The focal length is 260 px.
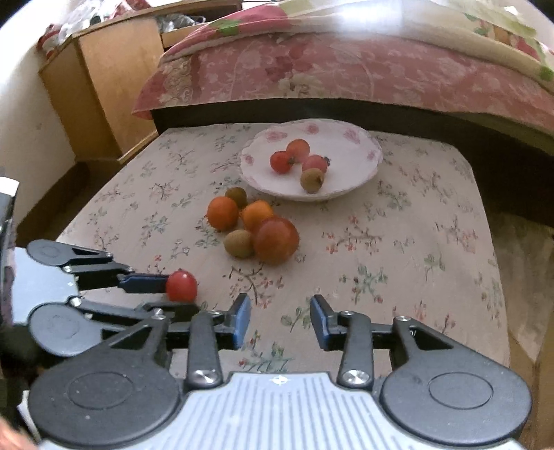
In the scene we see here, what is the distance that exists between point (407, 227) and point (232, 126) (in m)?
0.366

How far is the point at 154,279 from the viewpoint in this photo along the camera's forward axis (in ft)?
0.687

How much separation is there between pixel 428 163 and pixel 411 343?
1.061ft

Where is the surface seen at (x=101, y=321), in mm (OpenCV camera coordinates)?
(-114, 51, 131)

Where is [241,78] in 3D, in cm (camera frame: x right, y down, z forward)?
(-6.7, -28.9, 39.2)

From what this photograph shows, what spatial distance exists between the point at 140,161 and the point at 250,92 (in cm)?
24.1

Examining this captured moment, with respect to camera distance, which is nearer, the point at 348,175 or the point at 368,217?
the point at 368,217

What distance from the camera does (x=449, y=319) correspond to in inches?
6.92

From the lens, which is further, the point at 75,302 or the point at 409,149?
the point at 409,149

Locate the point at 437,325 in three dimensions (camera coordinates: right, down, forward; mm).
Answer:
(131, 70, 176)

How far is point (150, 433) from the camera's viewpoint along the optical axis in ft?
0.116

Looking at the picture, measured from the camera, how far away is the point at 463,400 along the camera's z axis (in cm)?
3.9

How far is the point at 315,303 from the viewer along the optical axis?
0.124 m

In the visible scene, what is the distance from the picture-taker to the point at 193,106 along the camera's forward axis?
45.5 cm

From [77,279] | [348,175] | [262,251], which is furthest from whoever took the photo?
[348,175]

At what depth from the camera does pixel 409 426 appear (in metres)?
0.037

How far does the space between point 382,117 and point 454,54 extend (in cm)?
17.3

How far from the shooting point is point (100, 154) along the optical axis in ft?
2.690

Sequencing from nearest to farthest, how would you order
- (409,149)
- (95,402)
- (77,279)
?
(95,402) → (77,279) → (409,149)

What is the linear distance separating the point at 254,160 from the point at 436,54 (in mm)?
328

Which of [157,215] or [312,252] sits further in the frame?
[157,215]

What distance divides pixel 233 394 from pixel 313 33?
0.454m

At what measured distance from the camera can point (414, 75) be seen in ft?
0.936
